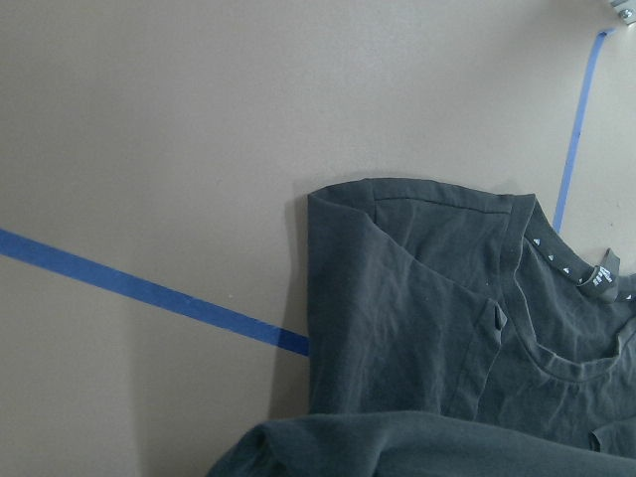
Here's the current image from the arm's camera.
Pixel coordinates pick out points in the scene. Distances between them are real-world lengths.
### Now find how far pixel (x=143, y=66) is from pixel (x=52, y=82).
My estimate is 41 millimetres.

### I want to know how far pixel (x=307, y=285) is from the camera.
Depth: 258 millimetres.

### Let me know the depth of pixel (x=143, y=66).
Roughly 223 millimetres from the viewpoint.

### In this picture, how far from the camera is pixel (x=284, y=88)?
Approximately 259 millimetres.

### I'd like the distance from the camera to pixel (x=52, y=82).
Looks like 204 millimetres.

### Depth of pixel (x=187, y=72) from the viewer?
Close to 233 millimetres.

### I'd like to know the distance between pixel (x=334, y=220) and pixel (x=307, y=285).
My estimate is 40 millimetres.

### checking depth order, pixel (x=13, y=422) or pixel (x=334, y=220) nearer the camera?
Pixel (x=13, y=422), by the look of it.

